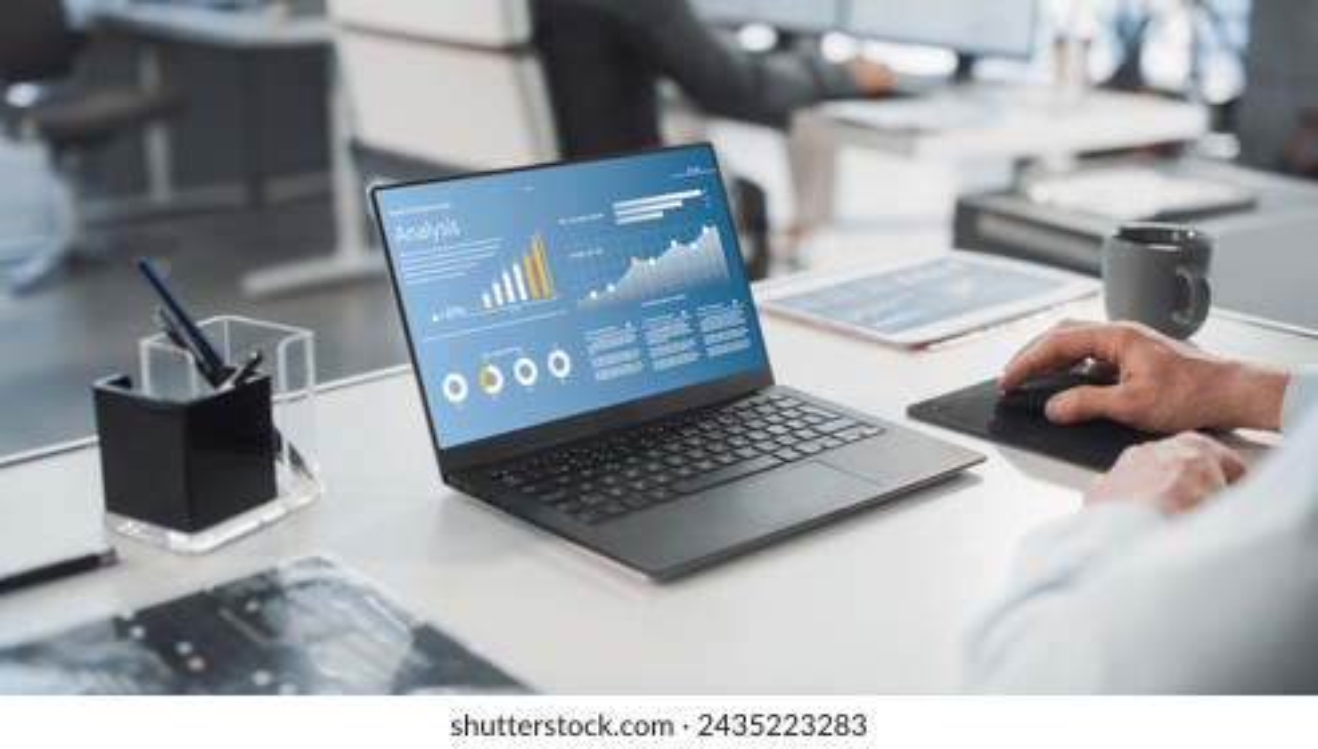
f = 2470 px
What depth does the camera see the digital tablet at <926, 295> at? 190.0 cm, roughly.
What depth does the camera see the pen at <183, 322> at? 143.1 cm, roughly.
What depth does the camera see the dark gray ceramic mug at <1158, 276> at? 175.9 cm, roughly.
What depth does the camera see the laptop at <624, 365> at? 154.9 cm, roughly.
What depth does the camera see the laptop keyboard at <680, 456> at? 150.7 cm, roughly.
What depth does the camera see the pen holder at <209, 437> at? 139.3 cm, roughly.
